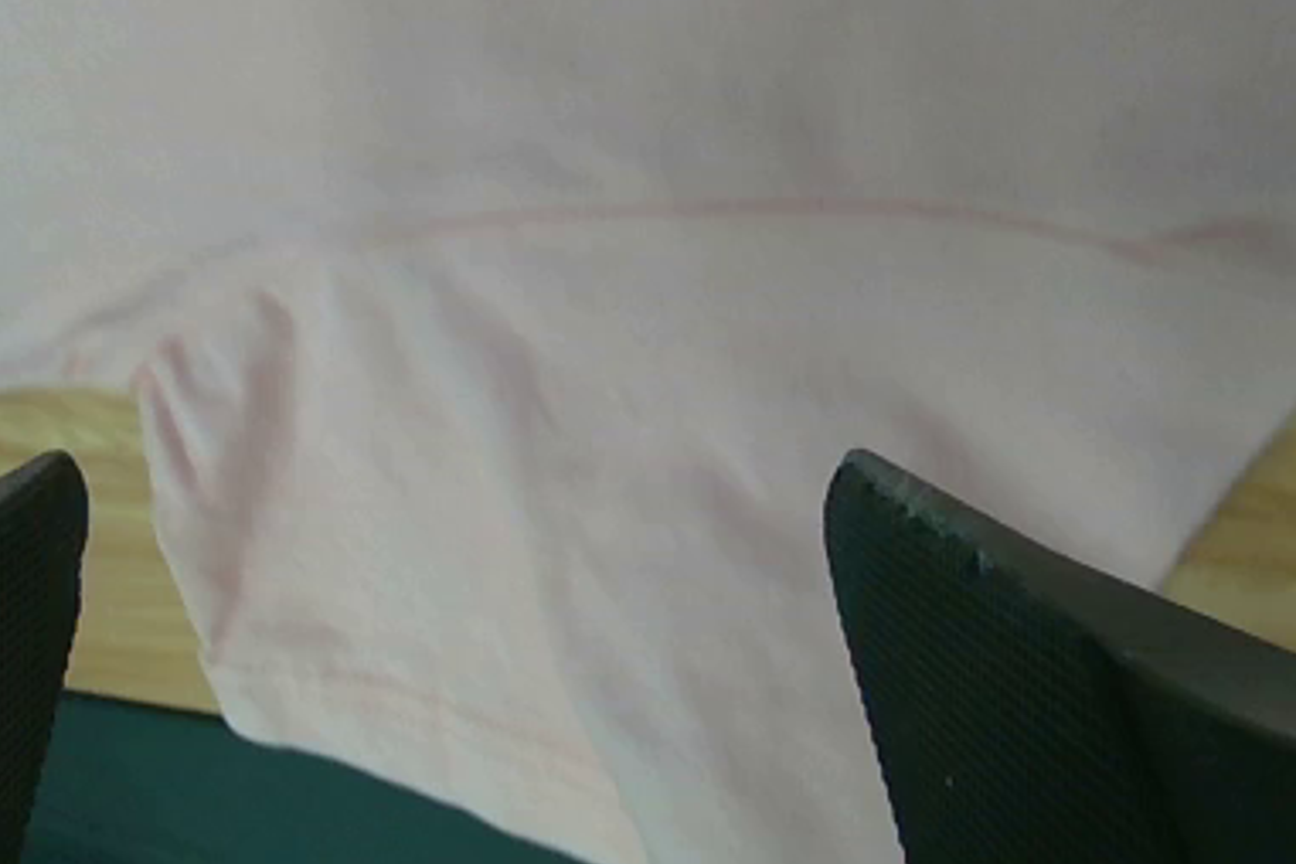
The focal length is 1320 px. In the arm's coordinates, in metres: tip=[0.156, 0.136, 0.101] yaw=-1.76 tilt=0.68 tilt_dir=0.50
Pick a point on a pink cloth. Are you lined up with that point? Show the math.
Pink cloth: at (593, 15)
Going straight down, the gripper lands at: (706, 269)
Gap right in the image ≈ -0.022 m
Gap up in the image ≈ 0.041 m
Image right, in the arm's axes = (cos(yaw), sin(yaw)) = (cos(-1.76), sin(-1.76)) = (-0.188, -0.982)
Image up, in the arm's axes = (-sin(yaw), cos(yaw)) = (0.982, -0.188)
Move = gap right * image right + gap up * image up = -0.022 * (-0.188, -0.982) + 0.041 * (0.982, -0.188) = (0.044, 0.014) m
Target = tip + move = (0.156, 0.136) + (0.044, 0.014) = (0.200, 0.150) m
Distance to move = sqrt(0.044^2 + 0.014^2) = 0.046 m
Lined up (within 0.02 m)? 0.046 >= 0.02, so no
